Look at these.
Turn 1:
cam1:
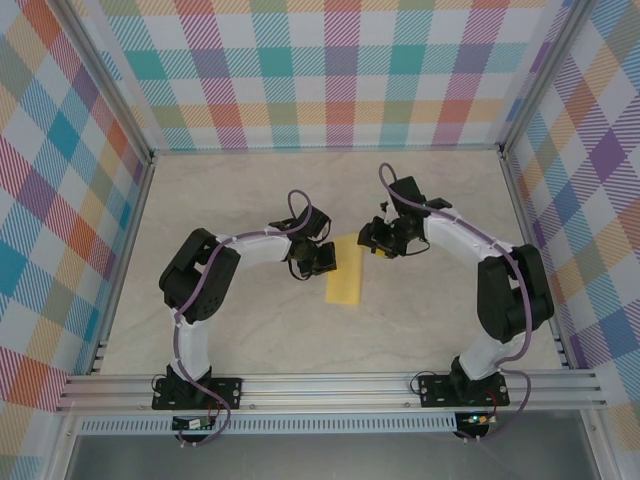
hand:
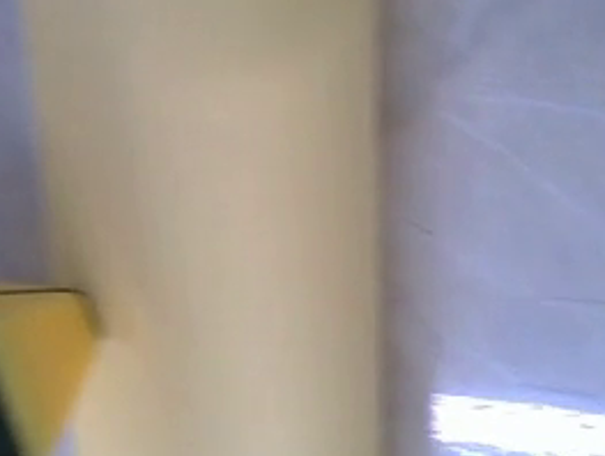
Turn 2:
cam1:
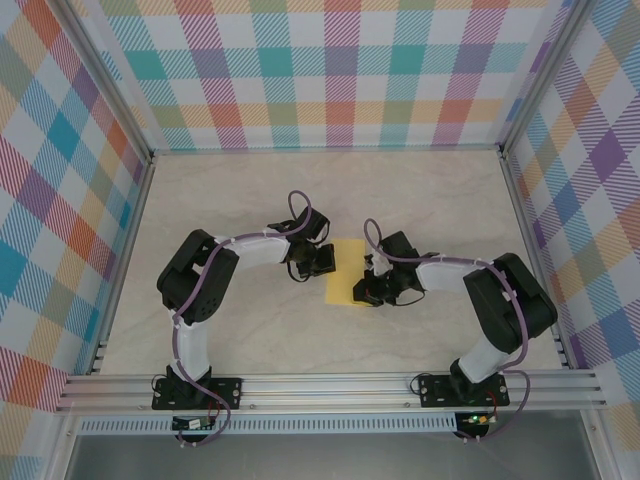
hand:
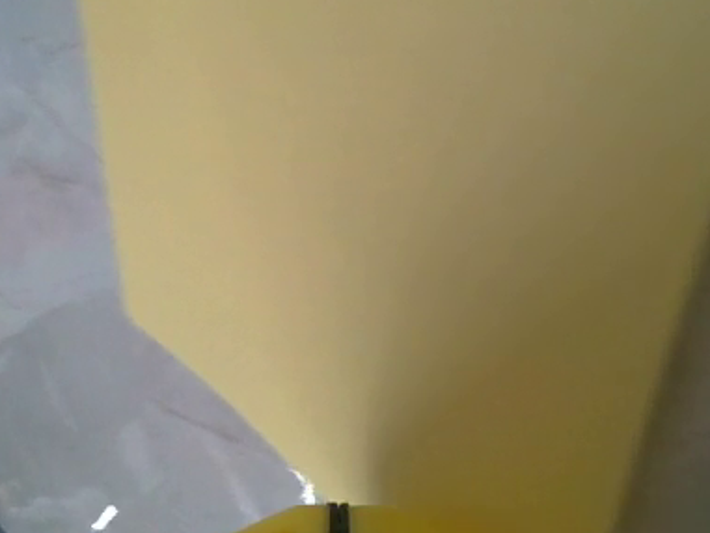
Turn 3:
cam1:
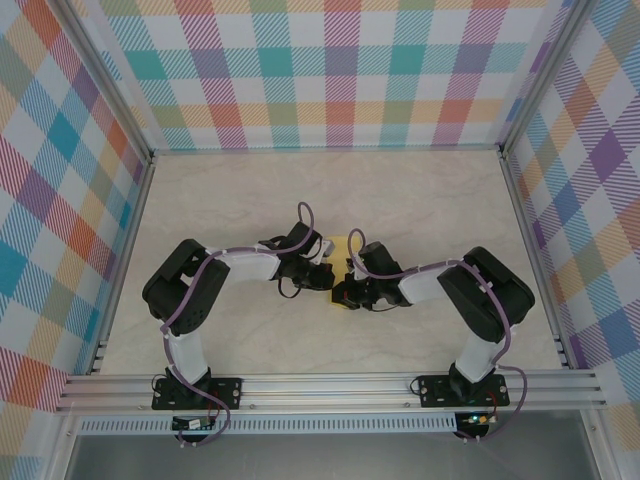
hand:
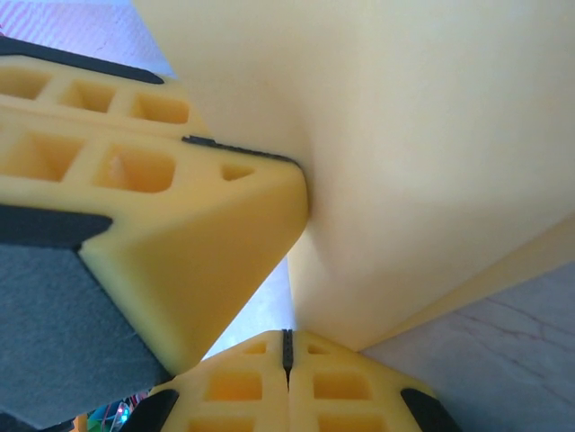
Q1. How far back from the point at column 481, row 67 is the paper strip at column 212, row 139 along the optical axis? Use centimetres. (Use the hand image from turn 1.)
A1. roughly 2.5 centimetres

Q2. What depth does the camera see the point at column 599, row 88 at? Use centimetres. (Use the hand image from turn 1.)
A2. roughly 14.4 centimetres

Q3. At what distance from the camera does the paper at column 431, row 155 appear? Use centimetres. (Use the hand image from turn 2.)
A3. roughly 7.7 centimetres

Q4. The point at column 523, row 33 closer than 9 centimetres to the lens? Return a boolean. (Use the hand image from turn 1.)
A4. false

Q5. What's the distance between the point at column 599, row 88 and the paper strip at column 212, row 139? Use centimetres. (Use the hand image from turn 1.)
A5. roughly 6.9 centimetres

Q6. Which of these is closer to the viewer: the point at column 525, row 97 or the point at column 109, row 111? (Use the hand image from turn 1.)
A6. the point at column 525, row 97

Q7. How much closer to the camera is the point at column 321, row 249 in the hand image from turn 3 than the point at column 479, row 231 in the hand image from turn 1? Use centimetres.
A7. 8.7 centimetres

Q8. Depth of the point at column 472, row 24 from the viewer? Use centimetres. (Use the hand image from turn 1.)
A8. roughly 14.9 centimetres

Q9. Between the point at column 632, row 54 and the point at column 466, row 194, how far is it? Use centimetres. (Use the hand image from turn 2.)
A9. roughly 2.2 centimetres

